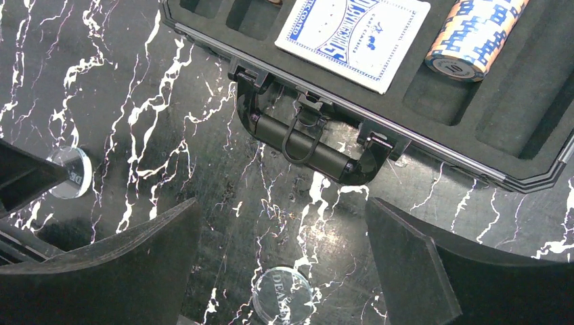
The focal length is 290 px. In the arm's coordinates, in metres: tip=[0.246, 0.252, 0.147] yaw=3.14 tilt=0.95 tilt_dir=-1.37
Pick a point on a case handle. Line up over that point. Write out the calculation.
Case handle: at (305, 139)
Going straight down, the gripper lands at: (316, 190)
Gap right in the picture ≈ -0.004 m
Gap up in the picture ≈ 0.045 m
Picture right, in the arm's axes = (cos(yaw), sin(yaw)) = (cos(3.14), sin(3.14)) = (-1.000, 0.002)
Picture up, in the arm's axes = (-sin(yaw), cos(yaw)) = (-0.002, -1.000)
Move = gap right · picture right + gap up · picture up = -0.004 · (-1.000, 0.002) + 0.045 · (-0.002, -1.000) = (0.004, -0.045) m
Goal = tip + move = (0.246, 0.252) + (0.004, -0.045) = (0.250, 0.207) m
Length of the move = √(0.004² + (-0.045)²) = 0.045 m
Already lined up (within 0.02 m)? 0.045 ≥ 0.02, so no
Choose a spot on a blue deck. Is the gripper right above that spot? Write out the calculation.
Blue deck: at (351, 34)
Going straight down, the gripper lands at: (316, 190)
Gap right in the picture ≈ 0.038 m
Gap up in the picture ≈ 0.113 m
Picture right, in the arm's axes = (cos(yaw), sin(yaw)) = (cos(3.14), sin(3.14)) = (-1.000, 0.002)
Picture up, in the arm's axes = (-sin(yaw), cos(yaw)) = (-0.002, -1.000)
Move = gap right · picture right + gap up · picture up = 0.038 · (-1.000, 0.002) + 0.113 · (-0.002, -1.000) = (-0.038, -0.113) m
Goal = tip + move = (0.246, 0.252) + (-0.038, -0.113) = (0.208, 0.139) m
Length of the move = √((-0.038)² + (-0.113)²) = 0.119 m
Lined up (within 0.02 m)? 0.119 ≥ 0.02, so no
